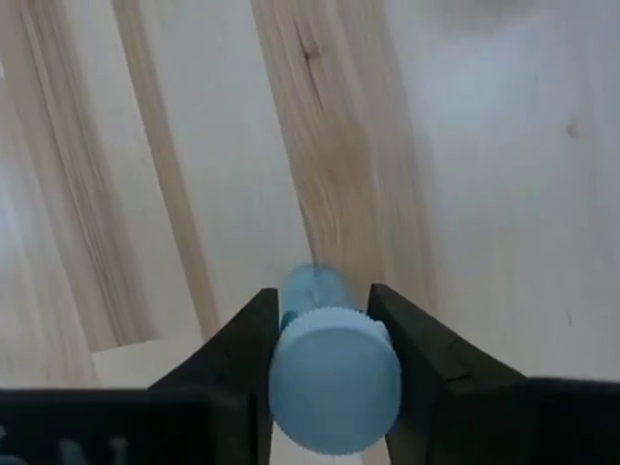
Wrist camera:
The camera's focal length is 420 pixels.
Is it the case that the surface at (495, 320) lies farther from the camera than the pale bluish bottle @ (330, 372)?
yes

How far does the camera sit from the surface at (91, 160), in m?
approx. 0.138m

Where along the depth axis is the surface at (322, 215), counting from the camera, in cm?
approx. 13.7cm

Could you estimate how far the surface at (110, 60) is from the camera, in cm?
approx. 13.3cm

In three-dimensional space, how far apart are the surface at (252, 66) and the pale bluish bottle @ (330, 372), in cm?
approx. 10.0cm

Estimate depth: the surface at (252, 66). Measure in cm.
approx. 13.2cm

